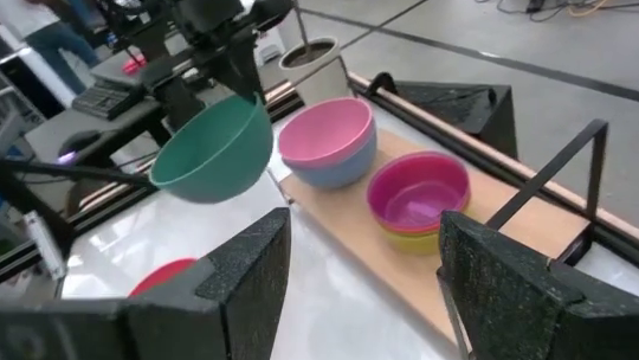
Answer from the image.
[request] How far in front of the tool tip does the magenta bowl located at (419, 185) sit along the gripper's pointing direction, ignoring sideways offset?
[reply] 35.7cm.
[request] What's the left-right separation from the fingertips to the magenta bowl located at (419, 185)?
[reply] Around 10.3cm right.
